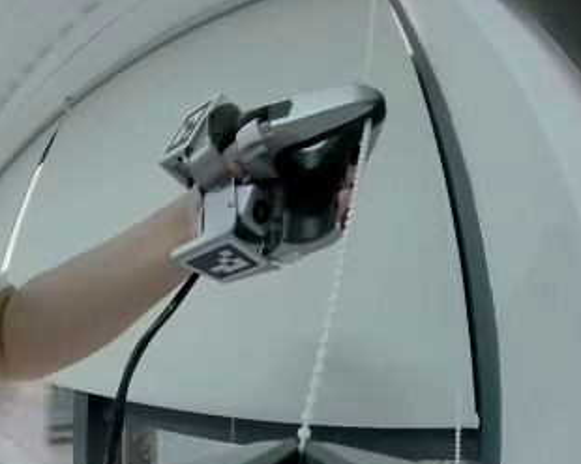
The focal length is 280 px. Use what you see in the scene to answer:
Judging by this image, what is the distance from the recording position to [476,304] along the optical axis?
1.203 feet

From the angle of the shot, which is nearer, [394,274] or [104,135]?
[394,274]

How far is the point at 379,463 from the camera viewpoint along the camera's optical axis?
0.233 ft

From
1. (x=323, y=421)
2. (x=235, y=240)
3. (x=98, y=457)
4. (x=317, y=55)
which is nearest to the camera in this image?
(x=235, y=240)

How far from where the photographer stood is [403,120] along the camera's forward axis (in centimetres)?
57.3

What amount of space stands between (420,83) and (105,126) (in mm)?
1148

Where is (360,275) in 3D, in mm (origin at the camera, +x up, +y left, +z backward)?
(-71, -117, -456)

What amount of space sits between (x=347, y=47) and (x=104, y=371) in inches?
40.87

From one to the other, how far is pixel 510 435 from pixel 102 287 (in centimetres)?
51.2

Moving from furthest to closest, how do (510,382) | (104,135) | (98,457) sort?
(104,135) > (98,457) > (510,382)

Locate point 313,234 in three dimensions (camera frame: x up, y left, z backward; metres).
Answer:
(-0.002, -0.019, -0.232)

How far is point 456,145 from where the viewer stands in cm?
49.8

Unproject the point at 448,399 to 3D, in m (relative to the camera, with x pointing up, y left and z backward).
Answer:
(-0.236, -0.236, -0.328)

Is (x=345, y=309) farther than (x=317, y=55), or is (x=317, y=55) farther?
(x=317, y=55)

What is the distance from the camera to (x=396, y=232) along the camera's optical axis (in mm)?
469

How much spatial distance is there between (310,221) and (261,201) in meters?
0.043

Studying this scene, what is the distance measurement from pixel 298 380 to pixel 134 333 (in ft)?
1.276

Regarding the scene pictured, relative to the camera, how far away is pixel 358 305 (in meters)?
0.435

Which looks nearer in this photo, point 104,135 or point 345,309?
point 345,309

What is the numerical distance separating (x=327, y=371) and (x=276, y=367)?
0.089 metres

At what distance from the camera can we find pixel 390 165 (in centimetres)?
53.3

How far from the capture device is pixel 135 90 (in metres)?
1.114

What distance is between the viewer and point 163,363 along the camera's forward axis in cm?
51.1
